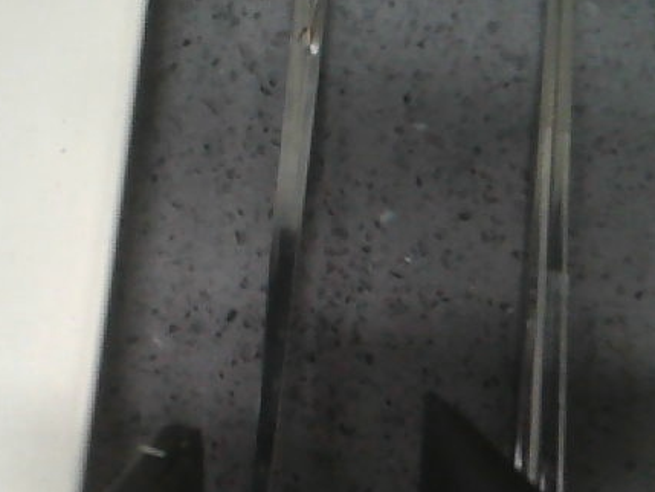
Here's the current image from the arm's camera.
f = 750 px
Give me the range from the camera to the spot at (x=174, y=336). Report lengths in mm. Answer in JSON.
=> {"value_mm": 179}
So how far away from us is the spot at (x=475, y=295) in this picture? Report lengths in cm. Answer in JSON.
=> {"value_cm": 18.8}
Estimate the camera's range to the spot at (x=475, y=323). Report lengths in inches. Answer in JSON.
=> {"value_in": 7.3}
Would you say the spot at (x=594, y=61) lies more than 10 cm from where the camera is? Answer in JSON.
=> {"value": true}
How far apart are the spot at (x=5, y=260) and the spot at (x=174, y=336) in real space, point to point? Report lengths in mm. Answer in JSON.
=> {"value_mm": 43}
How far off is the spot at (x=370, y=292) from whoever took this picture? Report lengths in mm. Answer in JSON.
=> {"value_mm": 185}
